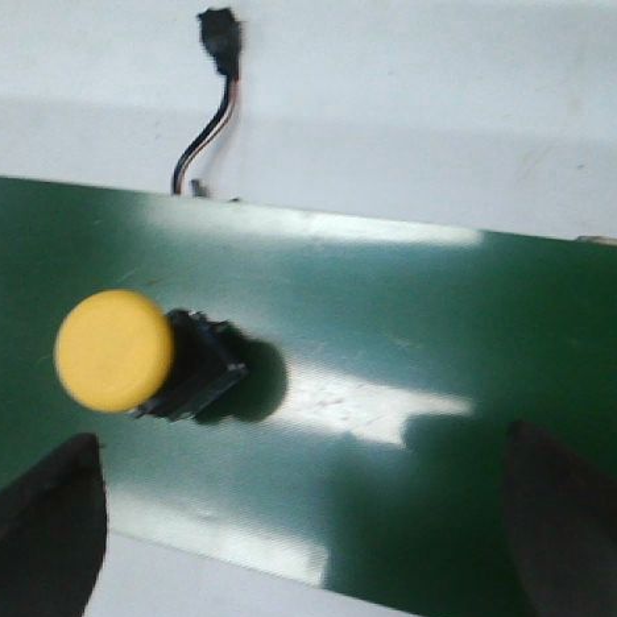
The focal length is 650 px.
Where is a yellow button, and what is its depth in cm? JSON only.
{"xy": [114, 348], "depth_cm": 17.9}
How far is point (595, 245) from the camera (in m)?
0.24
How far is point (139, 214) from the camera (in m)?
0.29
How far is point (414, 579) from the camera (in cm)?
23.5
